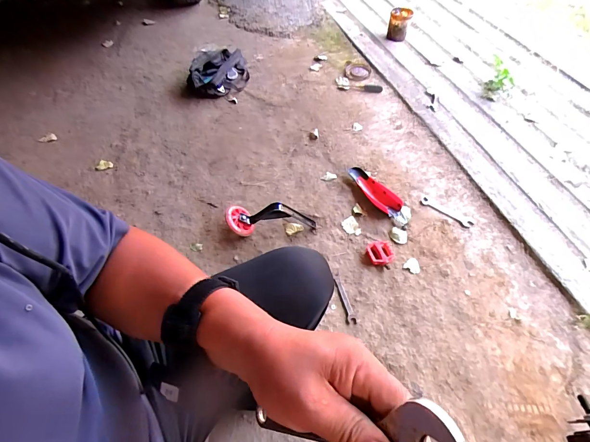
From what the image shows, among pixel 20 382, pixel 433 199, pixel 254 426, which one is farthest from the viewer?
pixel 433 199

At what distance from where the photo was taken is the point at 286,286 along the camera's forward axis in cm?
44.6

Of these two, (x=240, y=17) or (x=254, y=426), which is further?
(x=240, y=17)

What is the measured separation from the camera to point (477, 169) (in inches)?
46.00

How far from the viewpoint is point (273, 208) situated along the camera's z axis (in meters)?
1.003

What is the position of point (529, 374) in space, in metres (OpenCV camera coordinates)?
(0.591, 0.386, 0.799)

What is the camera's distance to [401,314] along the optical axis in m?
0.898

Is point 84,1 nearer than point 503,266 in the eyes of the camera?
No

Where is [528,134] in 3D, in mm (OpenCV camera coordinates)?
(945, -350, 1285)

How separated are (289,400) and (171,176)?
3.683 ft

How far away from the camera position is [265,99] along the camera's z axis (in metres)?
1.484

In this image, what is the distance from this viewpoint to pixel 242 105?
147.9cm

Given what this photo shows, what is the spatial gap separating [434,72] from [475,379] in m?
1.321

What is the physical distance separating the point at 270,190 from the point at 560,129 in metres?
1.202

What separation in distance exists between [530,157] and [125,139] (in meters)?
1.589

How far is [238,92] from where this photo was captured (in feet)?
4.894

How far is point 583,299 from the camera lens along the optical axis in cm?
88.0

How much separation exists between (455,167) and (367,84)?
0.636 metres

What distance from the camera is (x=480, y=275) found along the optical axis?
0.959 m

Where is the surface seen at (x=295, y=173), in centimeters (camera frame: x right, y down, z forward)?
(0.3, -18.2, 120.8)

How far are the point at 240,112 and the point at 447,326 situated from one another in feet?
3.891

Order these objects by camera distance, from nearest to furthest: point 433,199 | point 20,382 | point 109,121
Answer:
point 20,382, point 433,199, point 109,121

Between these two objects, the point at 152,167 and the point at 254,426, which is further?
the point at 152,167
